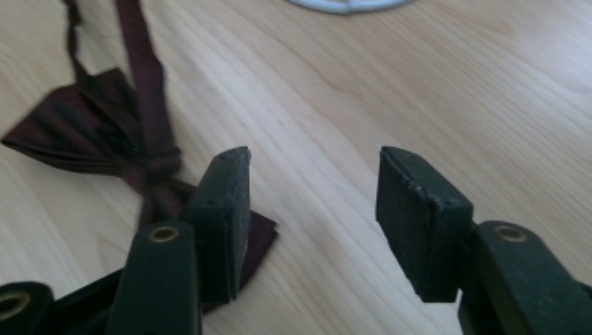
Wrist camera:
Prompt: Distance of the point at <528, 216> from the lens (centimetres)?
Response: Roughly 16.3 cm.

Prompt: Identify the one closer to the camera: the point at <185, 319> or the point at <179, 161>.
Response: The point at <185, 319>.

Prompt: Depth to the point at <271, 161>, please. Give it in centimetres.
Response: Roughly 16.4 cm.

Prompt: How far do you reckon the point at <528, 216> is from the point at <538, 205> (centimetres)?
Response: Roughly 0.8 cm.

